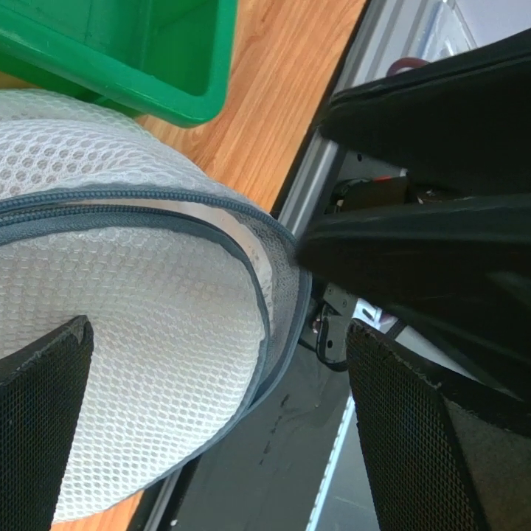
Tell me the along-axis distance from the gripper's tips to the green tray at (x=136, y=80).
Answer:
96 mm
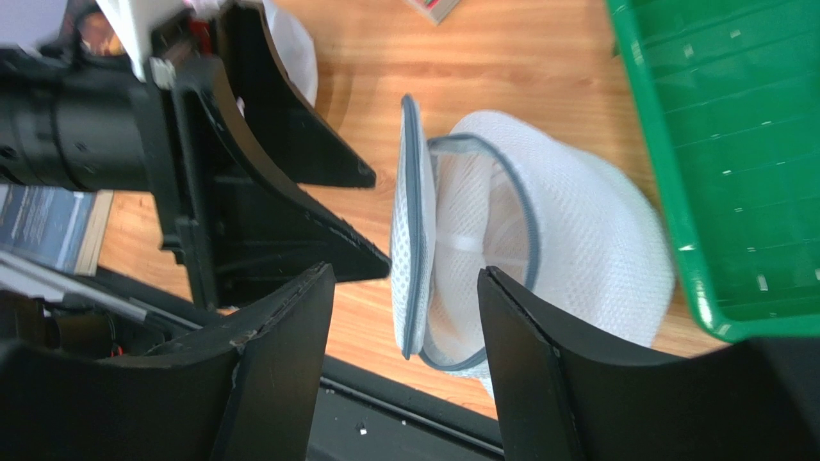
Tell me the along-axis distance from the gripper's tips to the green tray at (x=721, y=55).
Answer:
183 mm
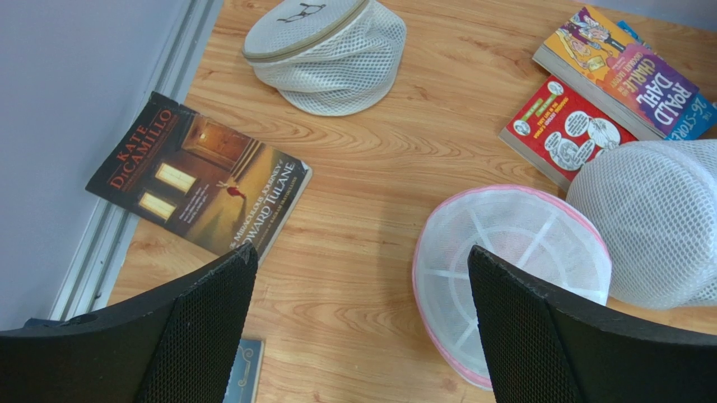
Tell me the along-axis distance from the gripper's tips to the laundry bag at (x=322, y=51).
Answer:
280 mm
